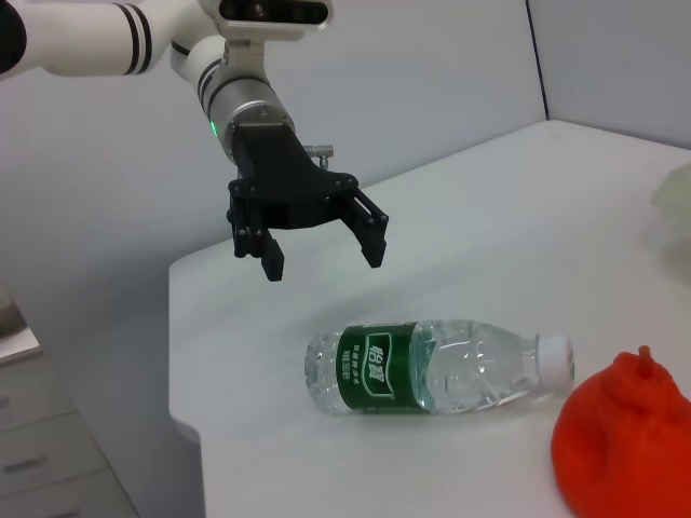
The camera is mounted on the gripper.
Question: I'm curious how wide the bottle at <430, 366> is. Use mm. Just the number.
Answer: 61

